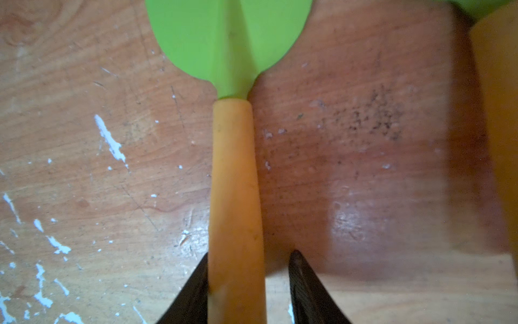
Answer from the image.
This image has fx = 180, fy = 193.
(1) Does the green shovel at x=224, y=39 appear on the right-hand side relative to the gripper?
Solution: Nope
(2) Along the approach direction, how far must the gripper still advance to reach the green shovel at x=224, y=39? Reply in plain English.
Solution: Projected onto the approach axis, the distance from the fingertips to the green shovel at x=224, y=39 comes to 31 mm.
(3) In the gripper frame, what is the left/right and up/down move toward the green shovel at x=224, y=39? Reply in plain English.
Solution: Aligning the claw with the green shovel at x=224, y=39 in the end effector's frame takes 14 mm left and 96 mm up.
